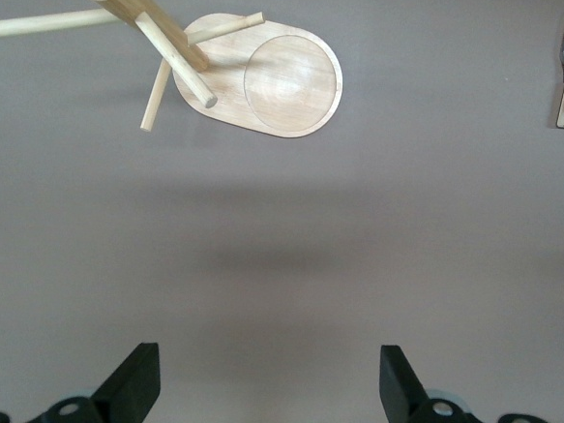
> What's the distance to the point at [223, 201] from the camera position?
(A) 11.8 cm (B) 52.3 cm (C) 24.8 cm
(B) 52.3 cm
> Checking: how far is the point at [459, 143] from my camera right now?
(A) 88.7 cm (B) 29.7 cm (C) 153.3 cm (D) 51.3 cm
(D) 51.3 cm
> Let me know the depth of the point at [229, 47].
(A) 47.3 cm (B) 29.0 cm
(A) 47.3 cm
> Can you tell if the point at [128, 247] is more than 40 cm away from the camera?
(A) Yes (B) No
(A) Yes
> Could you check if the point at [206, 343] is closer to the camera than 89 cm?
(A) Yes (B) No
(A) Yes
